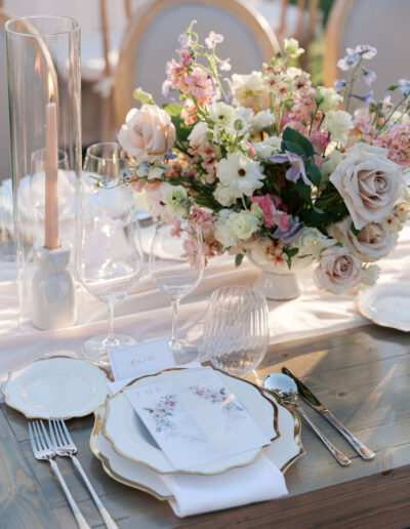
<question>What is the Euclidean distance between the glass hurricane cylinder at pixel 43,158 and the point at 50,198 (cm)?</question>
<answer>About 8.4 centimeters, straight-line.</answer>
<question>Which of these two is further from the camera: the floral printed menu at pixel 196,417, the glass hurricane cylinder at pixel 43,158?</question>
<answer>The glass hurricane cylinder.</answer>
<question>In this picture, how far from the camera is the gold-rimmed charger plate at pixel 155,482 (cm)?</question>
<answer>151.2 centimeters or so.</answer>
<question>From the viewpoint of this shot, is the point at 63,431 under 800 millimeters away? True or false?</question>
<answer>False</answer>
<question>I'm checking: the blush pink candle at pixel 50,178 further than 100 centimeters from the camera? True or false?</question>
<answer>True</answer>
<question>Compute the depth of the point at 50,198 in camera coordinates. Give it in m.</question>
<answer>Looks like 1.814 meters.</answer>
